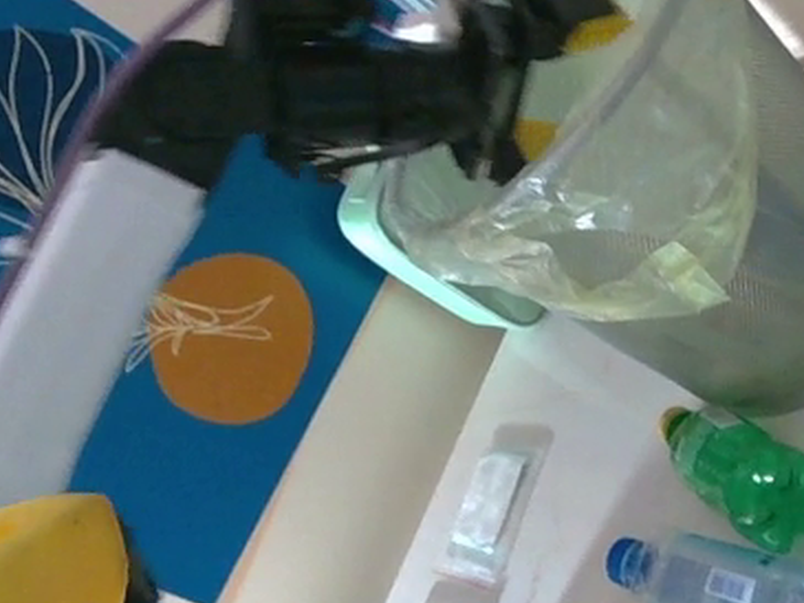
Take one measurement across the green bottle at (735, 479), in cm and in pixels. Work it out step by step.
Physical size ≈ 5.8 cm
Opposite edges: (711, 507), (773, 438)
Size in the image = sqrt((773 - 711)^2 + (507 - 438)^2) = 93 px
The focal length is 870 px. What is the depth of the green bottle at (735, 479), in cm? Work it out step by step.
Distance = focal length * physical size / size in the image = 870 * 5.8 / 93 = 54.3 cm
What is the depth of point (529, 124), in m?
0.53
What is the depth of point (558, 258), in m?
0.46
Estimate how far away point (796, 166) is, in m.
0.50
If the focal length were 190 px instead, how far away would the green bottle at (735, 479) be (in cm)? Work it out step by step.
Distance = focal length * physical size / size in the image = 190 * 5.8 / 93 = 11.8 cm
